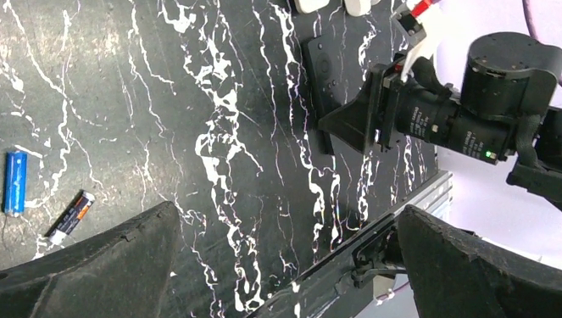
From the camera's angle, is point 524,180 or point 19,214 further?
point 524,180

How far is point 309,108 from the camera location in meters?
0.46

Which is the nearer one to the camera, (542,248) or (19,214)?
(19,214)

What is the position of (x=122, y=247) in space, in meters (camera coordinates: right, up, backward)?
(-0.044, -0.024, -0.102)

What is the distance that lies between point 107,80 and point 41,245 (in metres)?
0.13

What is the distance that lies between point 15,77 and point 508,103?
367mm

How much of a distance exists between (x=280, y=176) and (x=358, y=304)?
297 mm

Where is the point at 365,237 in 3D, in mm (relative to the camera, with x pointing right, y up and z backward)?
(136, -127, -582)

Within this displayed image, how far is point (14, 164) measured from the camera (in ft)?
0.80

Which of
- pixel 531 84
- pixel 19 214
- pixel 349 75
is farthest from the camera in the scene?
pixel 349 75

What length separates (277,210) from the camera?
0.43m

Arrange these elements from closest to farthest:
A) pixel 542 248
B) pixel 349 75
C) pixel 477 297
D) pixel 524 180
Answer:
pixel 477 297 → pixel 524 180 → pixel 349 75 → pixel 542 248

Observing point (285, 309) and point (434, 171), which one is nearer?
point (285, 309)

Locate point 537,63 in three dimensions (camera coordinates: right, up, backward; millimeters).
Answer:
(199, 74, -275)

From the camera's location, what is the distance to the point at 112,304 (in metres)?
0.10

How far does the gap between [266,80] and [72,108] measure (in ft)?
0.64

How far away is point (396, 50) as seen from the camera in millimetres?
590

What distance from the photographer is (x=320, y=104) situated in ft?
1.51

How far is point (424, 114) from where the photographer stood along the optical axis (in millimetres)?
359

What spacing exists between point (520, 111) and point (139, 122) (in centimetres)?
31.8

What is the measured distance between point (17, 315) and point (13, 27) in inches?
9.68

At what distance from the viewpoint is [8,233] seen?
250 mm

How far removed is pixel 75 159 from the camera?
0.28 metres
